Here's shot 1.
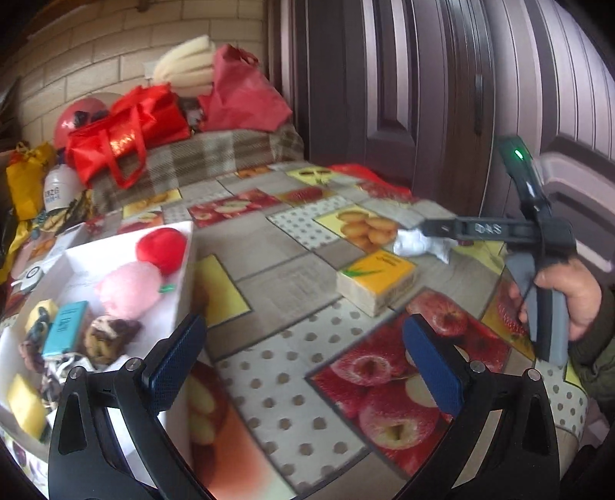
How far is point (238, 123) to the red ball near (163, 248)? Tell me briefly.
Estimated: 58.4 centimetres.
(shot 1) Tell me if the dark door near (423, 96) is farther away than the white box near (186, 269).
Yes.
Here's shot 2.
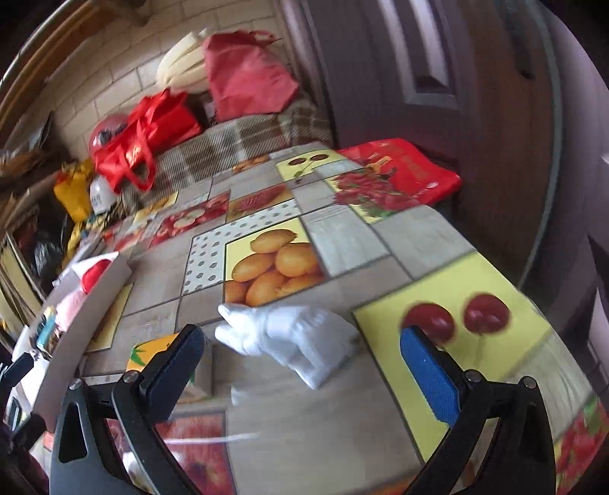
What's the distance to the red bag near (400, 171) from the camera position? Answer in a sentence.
I'd estimate 52.4 centimetres.
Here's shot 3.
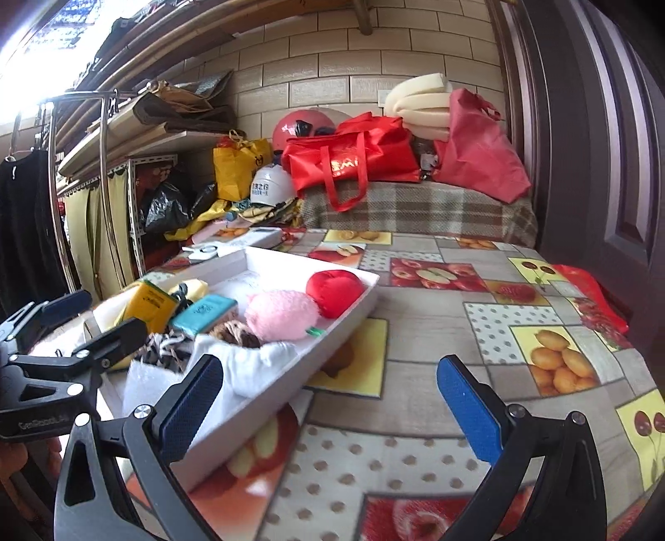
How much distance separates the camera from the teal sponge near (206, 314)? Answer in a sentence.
The teal sponge near (206, 314) sits about 25.1 centimetres away.
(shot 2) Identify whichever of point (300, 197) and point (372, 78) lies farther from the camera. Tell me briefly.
Looks like point (372, 78).
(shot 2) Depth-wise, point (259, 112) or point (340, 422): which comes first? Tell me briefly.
Point (340, 422), I think.
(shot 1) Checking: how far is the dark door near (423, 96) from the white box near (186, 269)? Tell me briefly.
Approximately 74.6 centimetres.
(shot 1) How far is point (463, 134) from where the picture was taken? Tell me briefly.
39.4 centimetres from the camera.
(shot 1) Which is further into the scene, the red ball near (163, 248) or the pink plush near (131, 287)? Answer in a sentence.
The farther one is the red ball.
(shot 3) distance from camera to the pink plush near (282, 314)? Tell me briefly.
Looks like 24.0 centimetres.
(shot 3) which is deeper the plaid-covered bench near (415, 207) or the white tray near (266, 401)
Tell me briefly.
The plaid-covered bench, I'd say.
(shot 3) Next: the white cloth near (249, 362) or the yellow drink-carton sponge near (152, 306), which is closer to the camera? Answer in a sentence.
I'd say the white cloth.
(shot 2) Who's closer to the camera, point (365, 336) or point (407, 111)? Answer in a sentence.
Point (365, 336) is the nearer one.
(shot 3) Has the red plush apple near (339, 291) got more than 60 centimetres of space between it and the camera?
No.
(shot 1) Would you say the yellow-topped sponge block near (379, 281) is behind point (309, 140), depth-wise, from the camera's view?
No.
